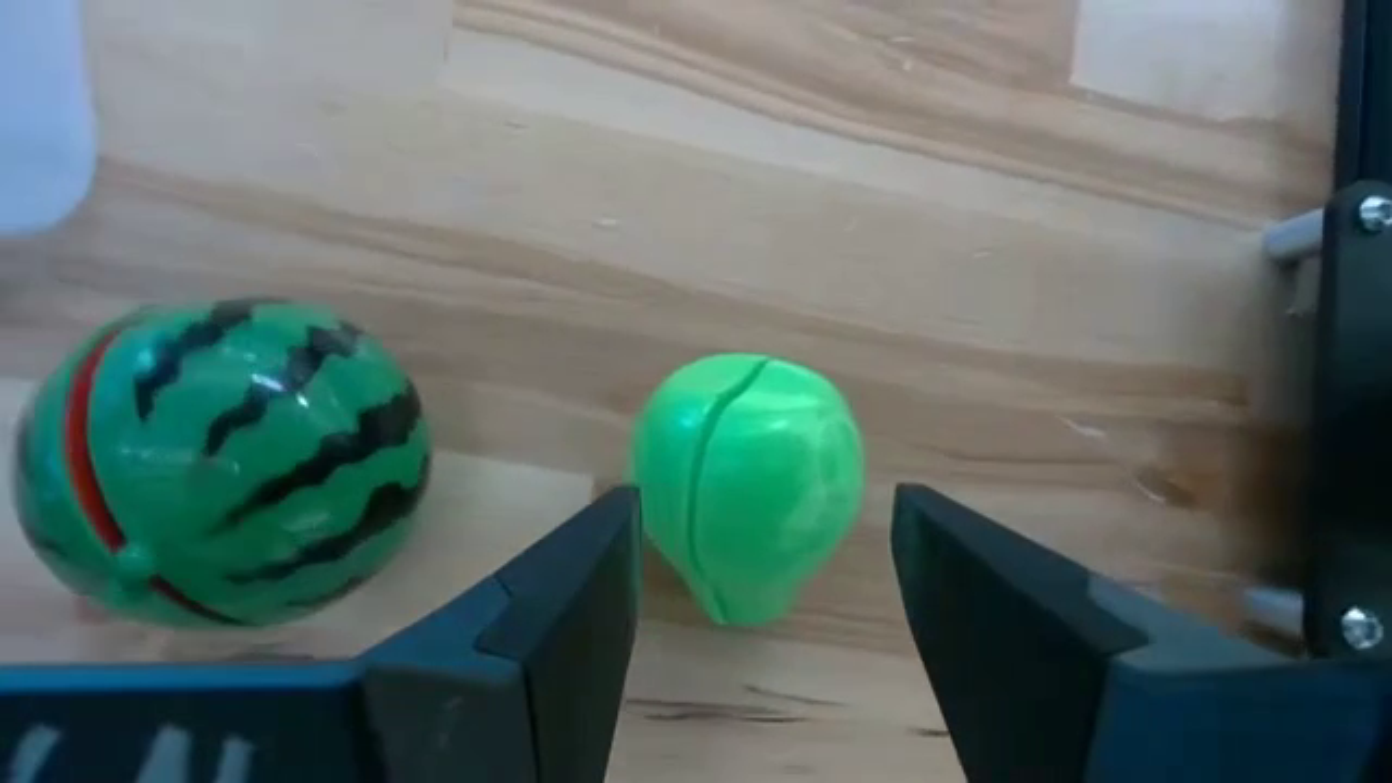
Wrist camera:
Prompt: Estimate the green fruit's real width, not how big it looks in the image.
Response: 4.8 cm.

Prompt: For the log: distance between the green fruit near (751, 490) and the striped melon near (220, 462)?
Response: 9.1 cm.

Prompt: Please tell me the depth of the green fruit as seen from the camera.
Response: 13.1 cm.

